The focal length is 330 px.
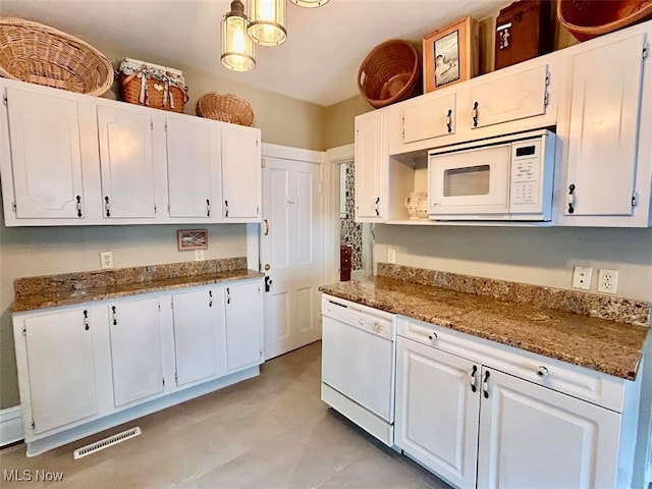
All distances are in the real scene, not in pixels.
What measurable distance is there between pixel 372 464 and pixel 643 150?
209 centimetres

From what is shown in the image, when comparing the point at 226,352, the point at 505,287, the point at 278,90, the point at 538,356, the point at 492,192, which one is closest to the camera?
the point at 538,356

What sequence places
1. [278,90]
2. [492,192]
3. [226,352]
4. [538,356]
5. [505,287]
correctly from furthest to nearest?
[278,90], [226,352], [505,287], [492,192], [538,356]

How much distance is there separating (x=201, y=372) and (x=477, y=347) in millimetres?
2071

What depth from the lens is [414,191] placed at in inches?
101

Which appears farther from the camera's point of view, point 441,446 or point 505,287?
point 505,287

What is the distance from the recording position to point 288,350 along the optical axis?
3.56m

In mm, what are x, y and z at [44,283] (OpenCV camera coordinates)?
(-1900, 265, 2225)

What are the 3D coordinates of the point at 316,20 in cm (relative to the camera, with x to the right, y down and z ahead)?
(-6, -141, 209)

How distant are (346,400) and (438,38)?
2423 millimetres

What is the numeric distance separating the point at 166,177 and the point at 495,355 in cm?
239

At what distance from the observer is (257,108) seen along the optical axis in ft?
10.5

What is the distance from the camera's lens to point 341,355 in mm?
2277

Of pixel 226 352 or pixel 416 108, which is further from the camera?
pixel 226 352

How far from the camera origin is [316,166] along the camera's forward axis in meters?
3.59

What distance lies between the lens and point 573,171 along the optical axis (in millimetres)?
1551

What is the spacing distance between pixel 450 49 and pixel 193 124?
187 cm

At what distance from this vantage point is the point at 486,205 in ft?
5.76

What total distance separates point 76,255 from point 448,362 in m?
2.53

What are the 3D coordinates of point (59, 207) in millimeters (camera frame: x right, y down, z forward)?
(-1653, -231, 2047)

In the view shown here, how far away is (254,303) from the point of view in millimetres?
2865

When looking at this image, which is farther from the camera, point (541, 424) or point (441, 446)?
point (441, 446)

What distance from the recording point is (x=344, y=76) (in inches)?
115
